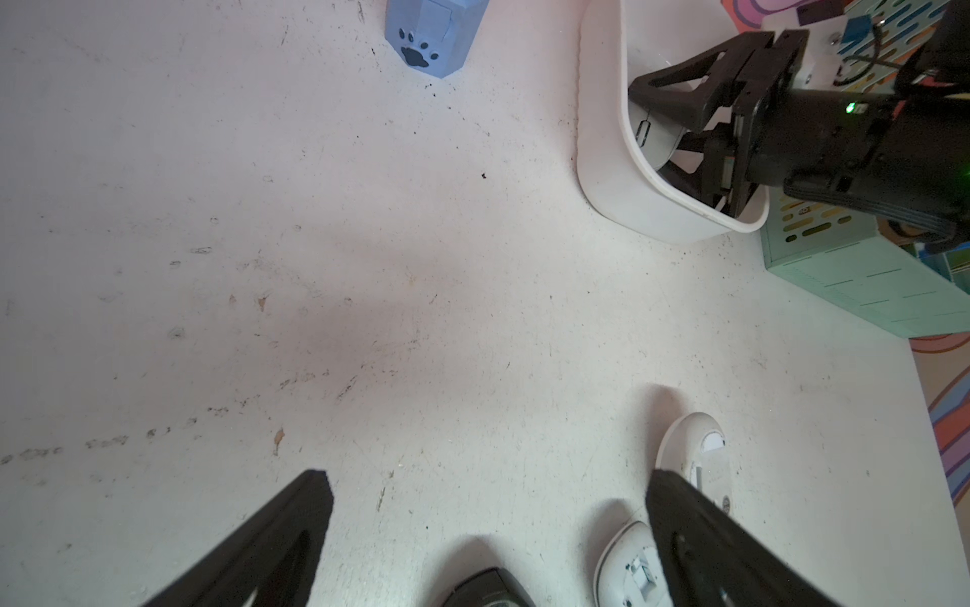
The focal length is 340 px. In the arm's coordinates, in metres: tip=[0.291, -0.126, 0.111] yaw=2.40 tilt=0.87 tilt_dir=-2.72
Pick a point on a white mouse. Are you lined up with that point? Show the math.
White mouse: at (655, 142)
Going straight down, the gripper lands at: (407, 455)
Error right in the image ≈ 0.185 m
Error up in the image ≈ 0.225 m
Image right, in the arm's axes = (cos(yaw), sin(yaw)) = (cos(2.40), sin(2.40)) = (-0.737, 0.675)
Image up, in the arm's axes = (-sin(yaw), cos(yaw)) = (-0.675, -0.737)
Move = error right · image right + error up · image up = 0.185 · (-0.737, 0.675) + 0.225 · (-0.675, -0.737) = (-0.288, -0.041) m
New position = tip + move = (0.291, -0.126) + (-0.288, -0.041) = (0.003, -0.167) m
Distance to move = √((-0.288)² + (-0.041)²) = 0.291 m
Lined up (within 0.02 m)? 0.291 ≥ 0.02, so no
